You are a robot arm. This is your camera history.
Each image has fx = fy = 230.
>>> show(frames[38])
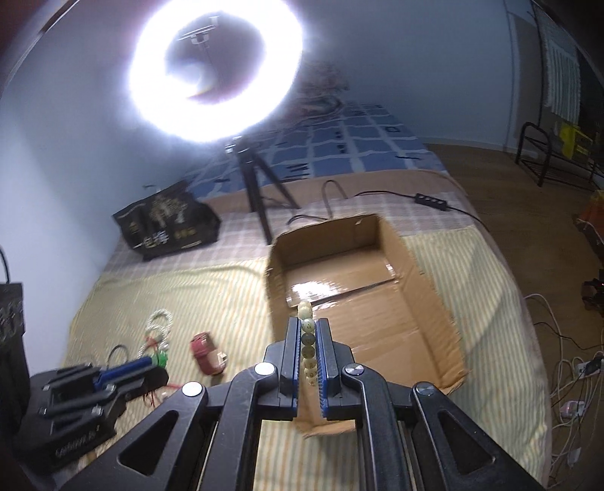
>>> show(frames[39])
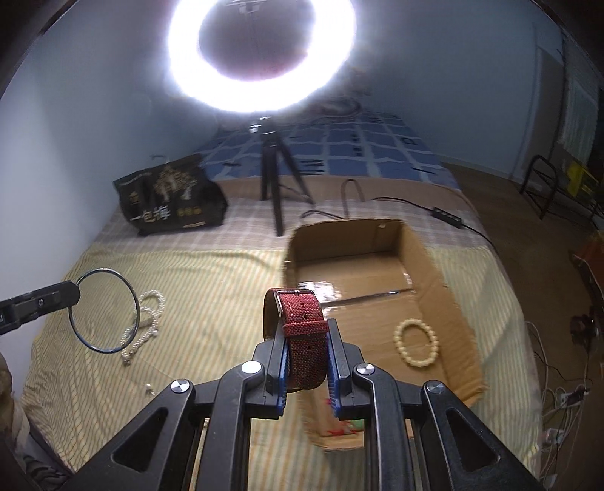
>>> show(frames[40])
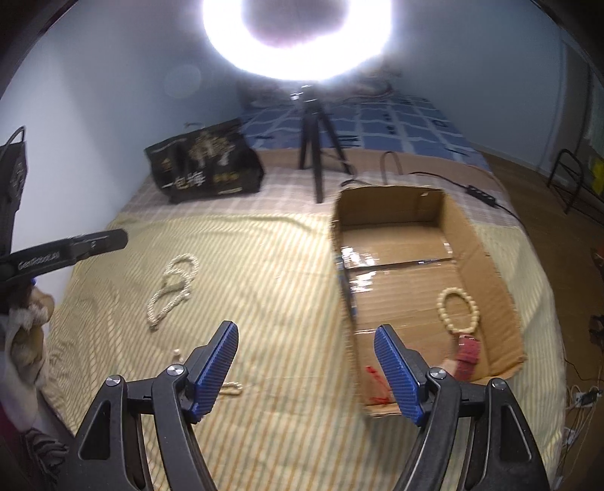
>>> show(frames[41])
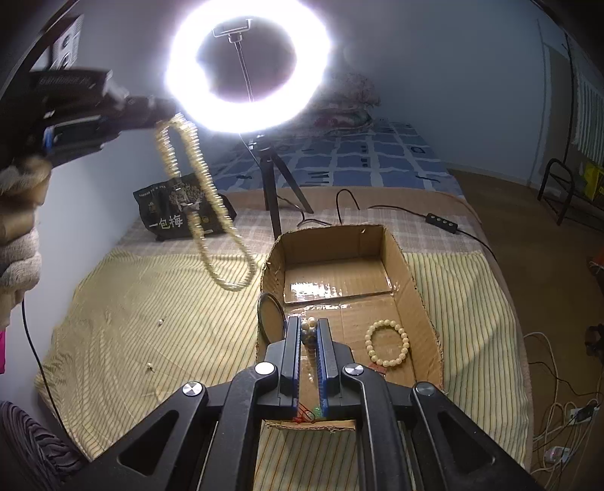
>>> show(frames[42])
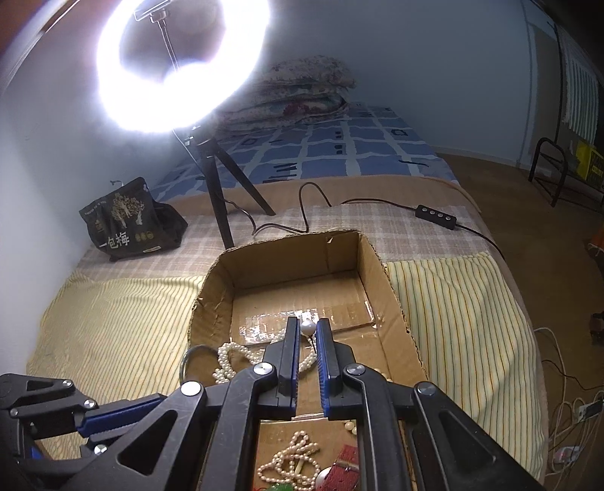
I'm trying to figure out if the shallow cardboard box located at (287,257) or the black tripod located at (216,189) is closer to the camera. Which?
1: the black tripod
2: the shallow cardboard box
2
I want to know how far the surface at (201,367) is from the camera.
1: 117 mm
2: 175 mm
2
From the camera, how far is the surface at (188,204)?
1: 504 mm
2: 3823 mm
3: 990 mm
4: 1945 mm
1
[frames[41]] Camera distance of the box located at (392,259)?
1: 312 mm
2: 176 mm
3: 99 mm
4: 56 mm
1
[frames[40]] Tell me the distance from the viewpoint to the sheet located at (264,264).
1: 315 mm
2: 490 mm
1
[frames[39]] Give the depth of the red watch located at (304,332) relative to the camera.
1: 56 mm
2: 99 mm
2
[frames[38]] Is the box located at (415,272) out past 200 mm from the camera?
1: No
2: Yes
2
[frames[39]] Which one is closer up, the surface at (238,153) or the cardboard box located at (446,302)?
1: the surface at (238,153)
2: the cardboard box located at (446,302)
2
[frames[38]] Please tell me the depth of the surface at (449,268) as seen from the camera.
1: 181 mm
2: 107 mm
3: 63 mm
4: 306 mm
4
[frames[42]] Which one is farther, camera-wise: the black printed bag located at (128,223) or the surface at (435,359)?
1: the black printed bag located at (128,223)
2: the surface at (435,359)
1
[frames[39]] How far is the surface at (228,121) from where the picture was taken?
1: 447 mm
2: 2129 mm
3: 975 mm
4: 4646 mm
3
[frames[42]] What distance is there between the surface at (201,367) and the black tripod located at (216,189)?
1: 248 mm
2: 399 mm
1
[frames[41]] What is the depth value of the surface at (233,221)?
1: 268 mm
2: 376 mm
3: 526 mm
3
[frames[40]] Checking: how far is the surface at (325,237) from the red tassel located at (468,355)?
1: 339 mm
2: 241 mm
2
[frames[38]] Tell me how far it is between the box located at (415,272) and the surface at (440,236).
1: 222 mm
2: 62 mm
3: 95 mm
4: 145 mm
4
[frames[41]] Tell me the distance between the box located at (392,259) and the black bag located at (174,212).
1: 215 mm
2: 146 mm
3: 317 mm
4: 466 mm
4
